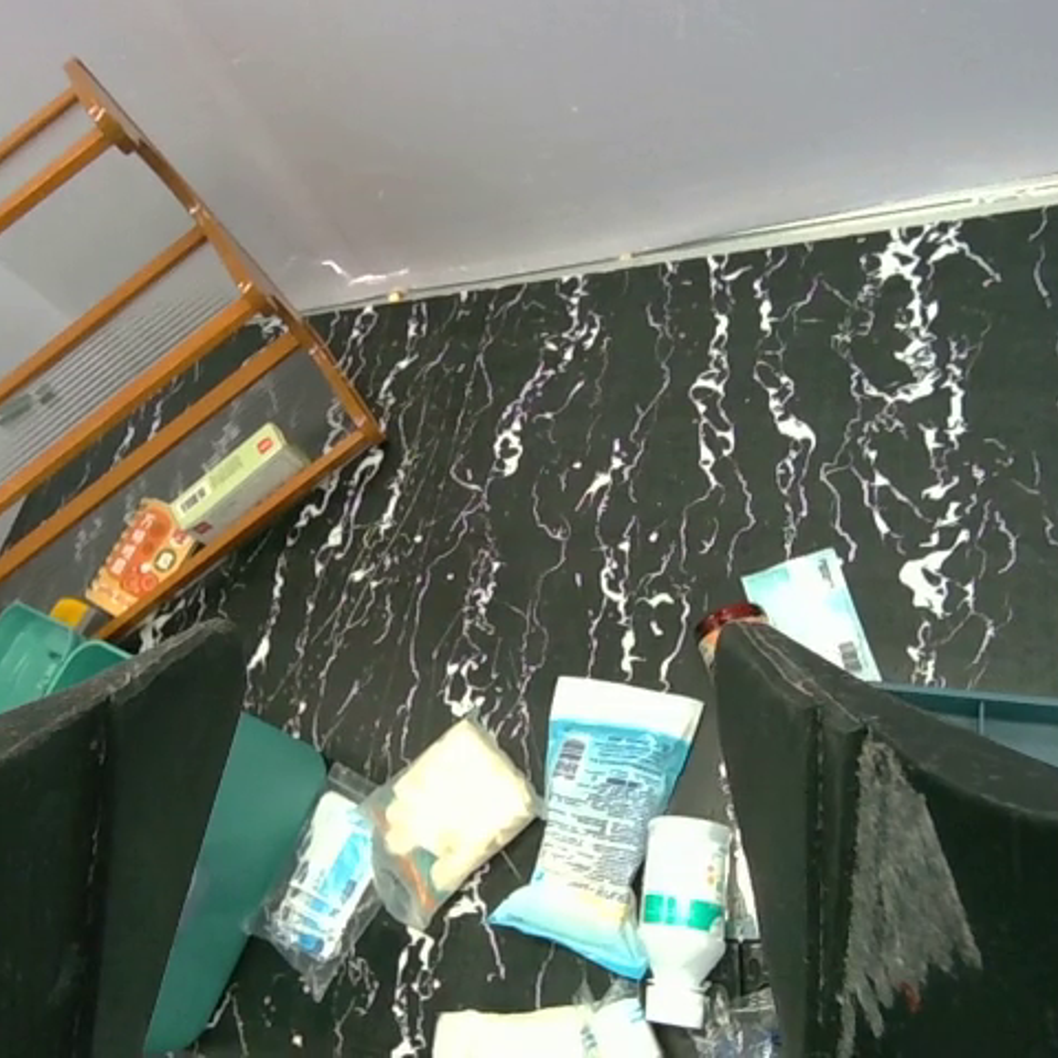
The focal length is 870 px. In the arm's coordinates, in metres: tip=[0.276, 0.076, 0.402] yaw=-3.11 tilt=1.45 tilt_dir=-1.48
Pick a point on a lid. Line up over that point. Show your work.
Lid: pixel (671, 1003)
Going straight down, the gripper lands at: (794, 924)
Error right in the image ≈ -0.062 m
Error up in the image ≈ -0.036 m
Image right, in the arm's axes = (cos(yaw), sin(yaw)) = (cos(-3.11), sin(-3.11)) = (-1.000, -0.032)
Image up, in the arm's axes = (-sin(yaw), cos(yaw)) = (0.032, -1.000)
Move = error right · image right + error up · image up = -0.062 · (-1.000, -0.032) + (-0.036) · (0.032, -1.000) = (0.061, 0.038) m
New position = tip + move = (0.276, 0.076) + (0.061, 0.038) = (0.337, 0.114) m
Distance to move = √(0.061² + 0.038²) = 0.072 m
Lined up before moving (within 0.02 m)? 0.072 ≥ 0.02, so no
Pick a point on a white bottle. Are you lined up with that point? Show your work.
White bottle: pixel (686, 858)
Going straight down, the gripper lands at: (794, 924)
Error right in the image ≈ -0.044 m
Error up in the image ≈ 0.030 m
Image right, in the arm's axes = (cos(yaw), sin(yaw)) = (cos(-3.11), sin(-3.11)) = (-1.000, -0.032)
Image up, in the arm's axes = (-sin(yaw), cos(yaw)) = (0.032, -1.000)
Move = error right · image right + error up · image up = -0.044 · (-1.000, -0.032) + 0.030 · (0.032, -1.000) = (0.045, -0.029) m
New position = tip + move = (0.276, 0.076) + (0.045, -0.029) = (0.321, 0.047) m
Distance to move = √(0.045² + (-0.029)²) = 0.054 m
Lined up (within 0.02 m)? 0.054 ≥ 0.02, so no
